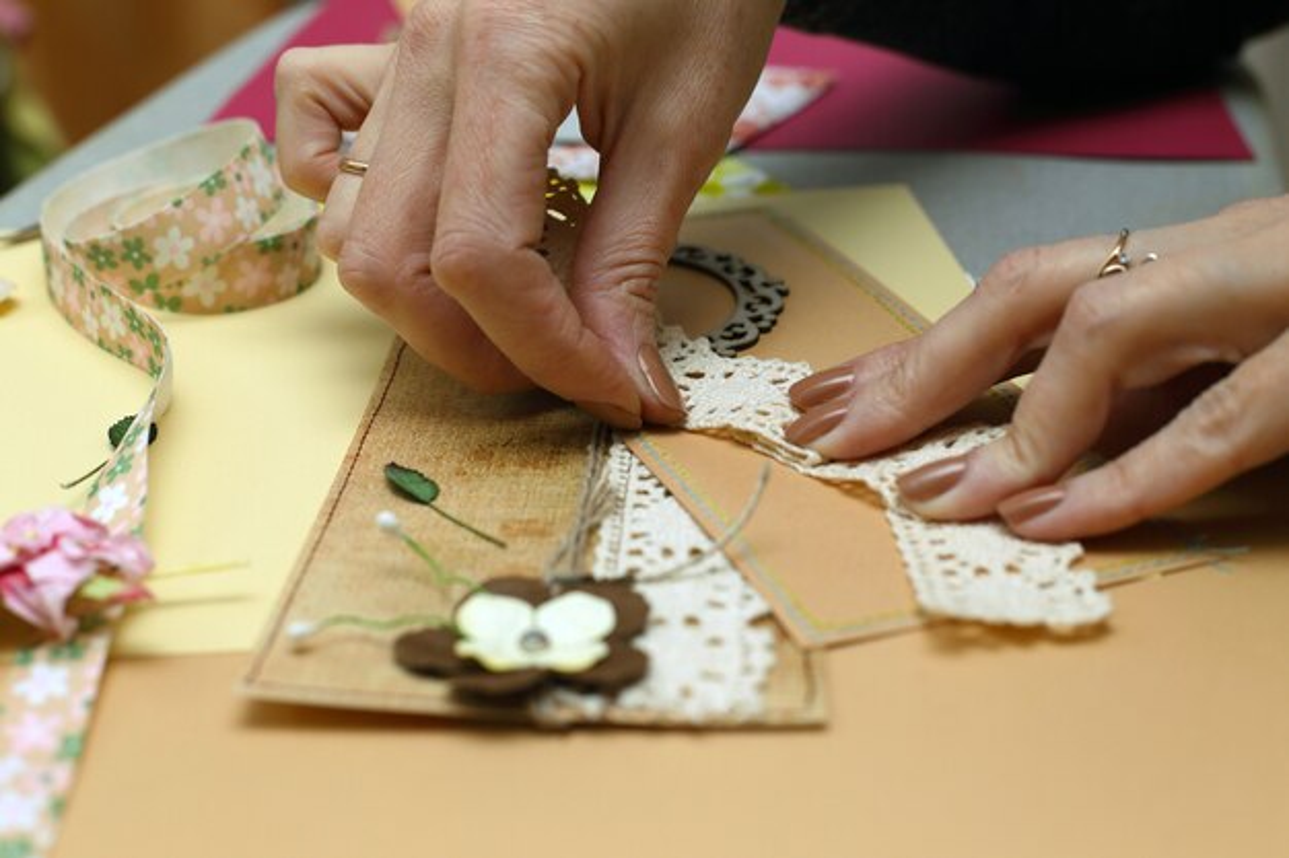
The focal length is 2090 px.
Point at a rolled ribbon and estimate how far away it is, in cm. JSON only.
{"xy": [169, 264], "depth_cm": 47.6}
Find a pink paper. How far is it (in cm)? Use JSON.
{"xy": [983, 112], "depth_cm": 60.8}
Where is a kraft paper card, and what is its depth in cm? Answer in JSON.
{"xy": [480, 488], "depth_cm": 39.1}
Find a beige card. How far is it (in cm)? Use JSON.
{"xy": [816, 517], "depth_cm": 38.1}
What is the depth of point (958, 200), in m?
0.538
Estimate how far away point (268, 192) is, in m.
0.502
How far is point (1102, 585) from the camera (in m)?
0.366
